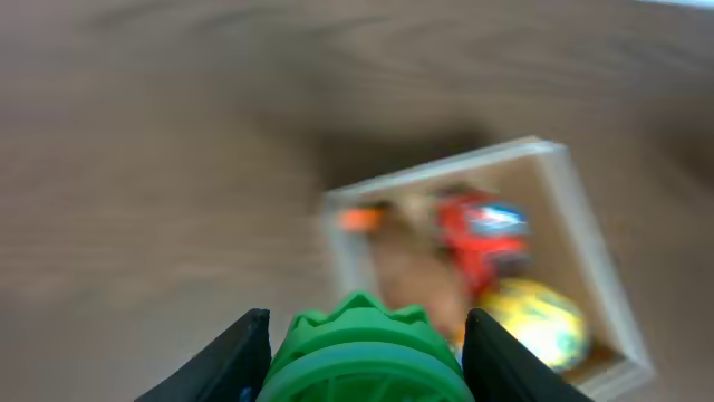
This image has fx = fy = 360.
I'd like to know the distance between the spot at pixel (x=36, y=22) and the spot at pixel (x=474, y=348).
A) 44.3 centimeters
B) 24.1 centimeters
A
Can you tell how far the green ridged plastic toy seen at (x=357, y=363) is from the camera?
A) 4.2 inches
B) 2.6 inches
B
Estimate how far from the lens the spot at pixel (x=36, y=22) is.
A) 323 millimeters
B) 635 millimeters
A
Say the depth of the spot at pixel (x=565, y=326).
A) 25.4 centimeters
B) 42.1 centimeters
A
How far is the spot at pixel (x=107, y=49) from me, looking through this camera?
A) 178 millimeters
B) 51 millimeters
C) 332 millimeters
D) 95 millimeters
C
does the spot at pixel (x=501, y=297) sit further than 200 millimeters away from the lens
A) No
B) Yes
B
